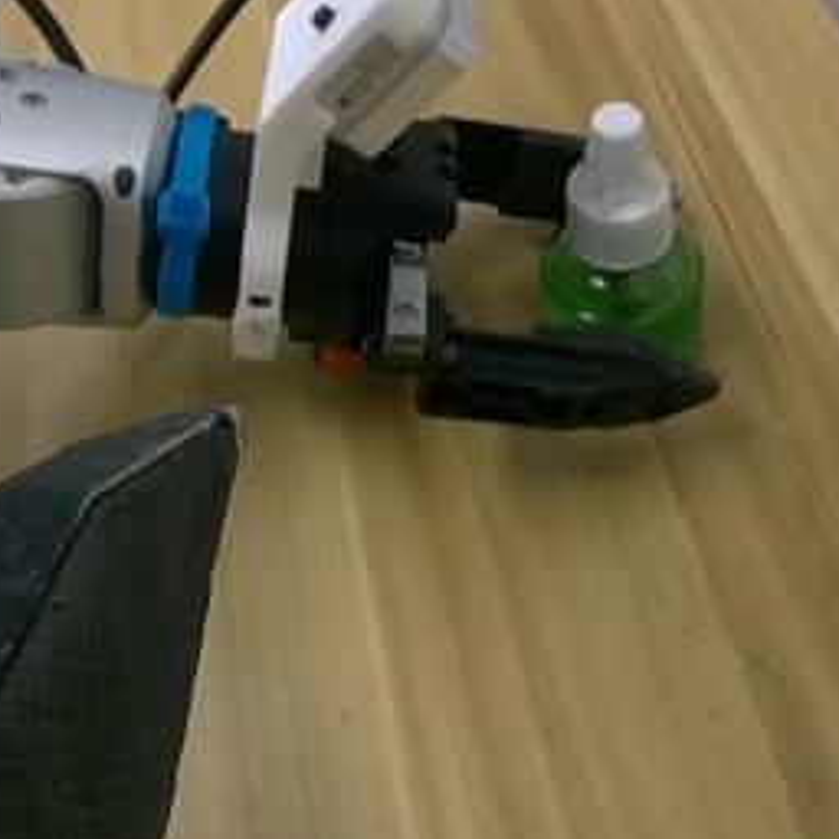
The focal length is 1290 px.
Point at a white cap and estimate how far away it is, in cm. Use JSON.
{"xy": [624, 224], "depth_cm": 34.9}
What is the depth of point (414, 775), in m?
0.295
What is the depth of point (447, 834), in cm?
28.5
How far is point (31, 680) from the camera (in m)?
0.066
